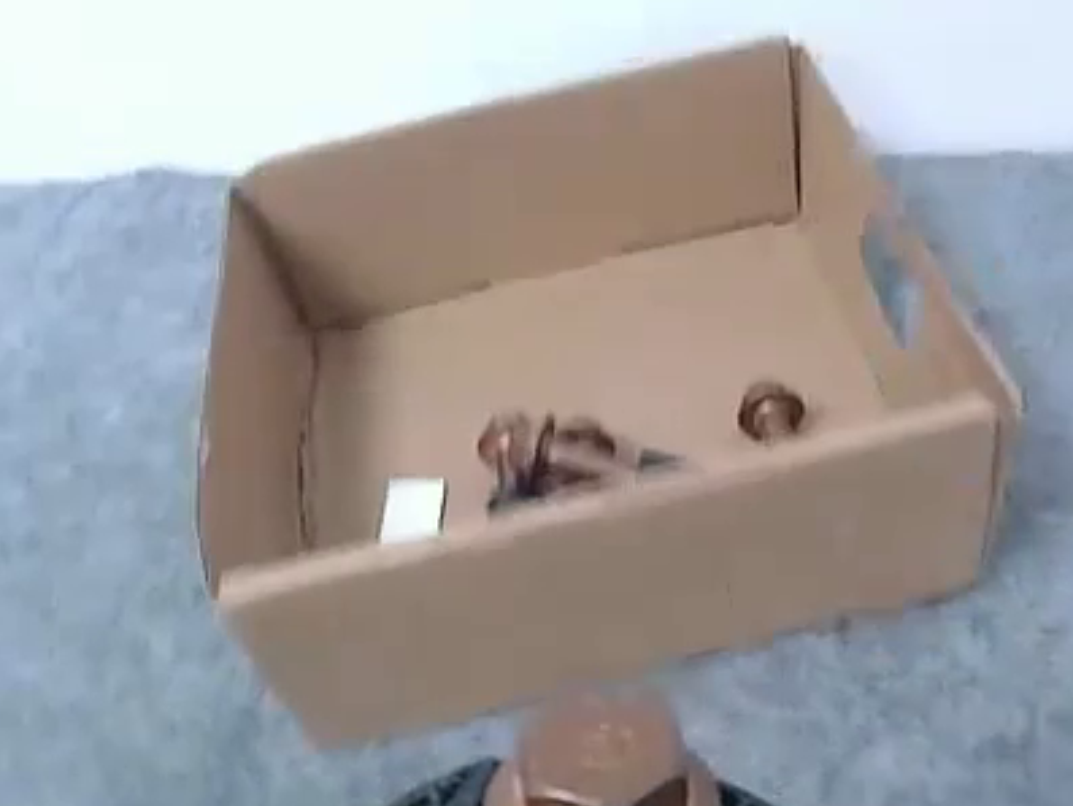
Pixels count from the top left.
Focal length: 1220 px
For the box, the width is 19.7 centimeters.
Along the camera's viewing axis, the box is 44.3 centimeters out.
